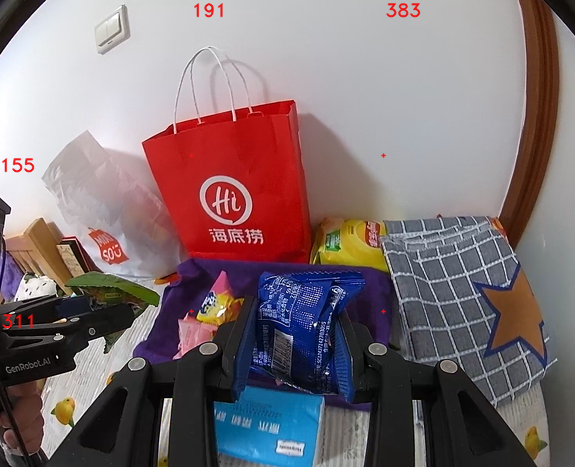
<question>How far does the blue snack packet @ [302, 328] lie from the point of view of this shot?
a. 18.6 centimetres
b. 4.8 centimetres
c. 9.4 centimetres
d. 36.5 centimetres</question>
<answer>c</answer>
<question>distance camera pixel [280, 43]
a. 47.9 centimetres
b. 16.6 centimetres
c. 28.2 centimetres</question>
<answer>c</answer>
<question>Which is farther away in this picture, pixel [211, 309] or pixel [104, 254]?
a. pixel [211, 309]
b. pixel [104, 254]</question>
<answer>b</answer>
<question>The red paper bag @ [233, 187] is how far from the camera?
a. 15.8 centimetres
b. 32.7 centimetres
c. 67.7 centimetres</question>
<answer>b</answer>
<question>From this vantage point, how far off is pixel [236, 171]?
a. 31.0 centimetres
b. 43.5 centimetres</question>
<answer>a</answer>
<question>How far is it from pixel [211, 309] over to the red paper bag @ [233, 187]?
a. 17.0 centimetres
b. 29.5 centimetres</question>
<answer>a</answer>
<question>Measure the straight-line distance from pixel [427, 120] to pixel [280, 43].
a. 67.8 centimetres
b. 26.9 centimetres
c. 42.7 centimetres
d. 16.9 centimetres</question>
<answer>b</answer>
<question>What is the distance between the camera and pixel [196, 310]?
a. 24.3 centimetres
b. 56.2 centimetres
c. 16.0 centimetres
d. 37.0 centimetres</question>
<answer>d</answer>
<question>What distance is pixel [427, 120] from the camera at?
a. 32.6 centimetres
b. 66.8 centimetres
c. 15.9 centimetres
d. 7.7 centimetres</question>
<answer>a</answer>
